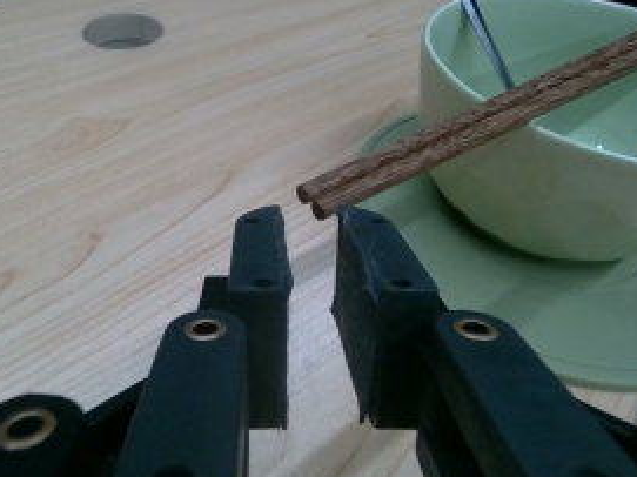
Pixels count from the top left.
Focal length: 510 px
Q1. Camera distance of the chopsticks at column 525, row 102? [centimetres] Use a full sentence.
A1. The chopsticks at column 525, row 102 is at a depth of 14.8 cm.

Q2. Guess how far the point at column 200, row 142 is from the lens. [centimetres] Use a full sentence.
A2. The estimated depth of the point at column 200, row 142 from the camera is 23.9 cm.

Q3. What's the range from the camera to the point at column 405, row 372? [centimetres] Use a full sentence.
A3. The point at column 405, row 372 sits 8.0 cm from the camera.

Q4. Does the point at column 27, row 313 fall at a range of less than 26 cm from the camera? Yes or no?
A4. yes

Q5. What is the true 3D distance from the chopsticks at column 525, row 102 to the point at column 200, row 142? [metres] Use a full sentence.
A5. The vector from the chopsticks at column 525, row 102 to the point at column 200, row 142 has a length of 0.145 m.

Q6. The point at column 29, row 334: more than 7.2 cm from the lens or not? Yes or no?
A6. yes

